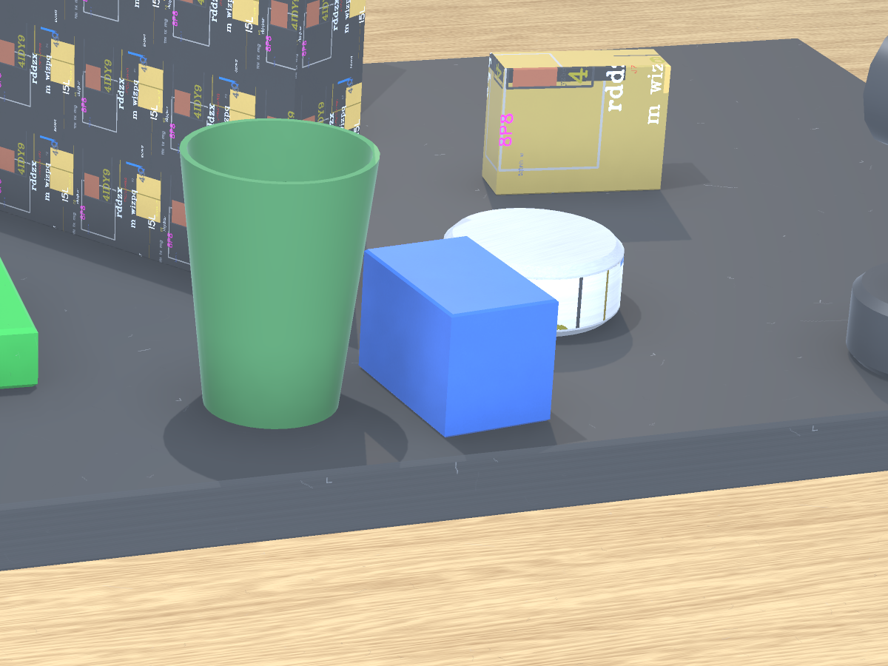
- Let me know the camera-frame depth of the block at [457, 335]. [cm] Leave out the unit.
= 129
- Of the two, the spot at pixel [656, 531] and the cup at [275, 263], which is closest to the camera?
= cup at [275, 263]
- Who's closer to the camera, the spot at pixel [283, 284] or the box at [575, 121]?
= spot at pixel [283, 284]
